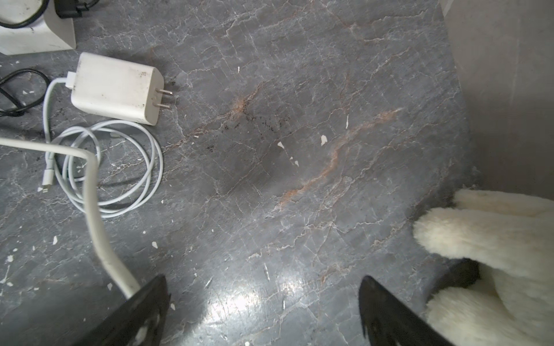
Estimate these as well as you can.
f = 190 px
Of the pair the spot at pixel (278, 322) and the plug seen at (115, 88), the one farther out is the spot at pixel (278, 322).
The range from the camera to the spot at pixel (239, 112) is 0.200 m.
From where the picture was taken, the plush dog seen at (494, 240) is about 0.165 m away.
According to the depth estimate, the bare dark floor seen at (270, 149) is 0.202 m from the camera.
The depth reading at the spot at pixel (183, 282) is 0.185 m.
